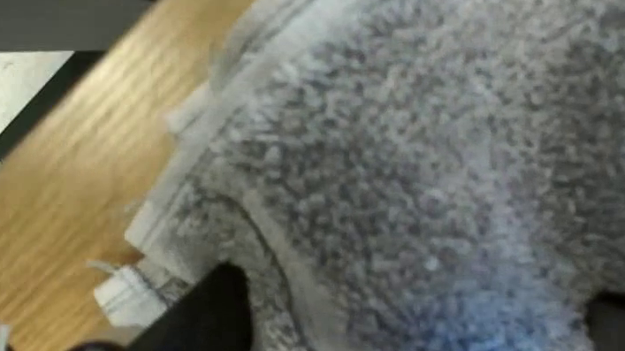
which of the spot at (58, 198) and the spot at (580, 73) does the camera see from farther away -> The spot at (58, 198).
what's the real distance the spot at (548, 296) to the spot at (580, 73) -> Around 1.9 in.
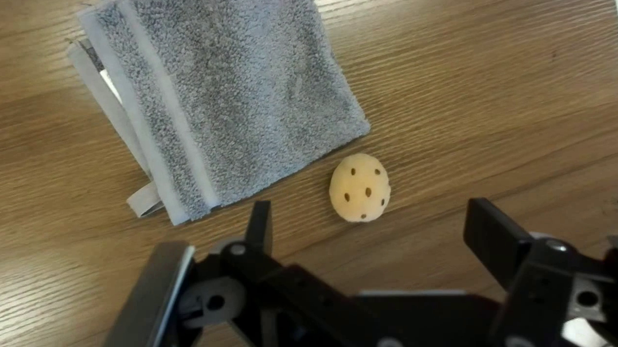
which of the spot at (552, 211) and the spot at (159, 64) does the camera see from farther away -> The spot at (552, 211).
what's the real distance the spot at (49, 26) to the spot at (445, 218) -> Around 13.9 in.
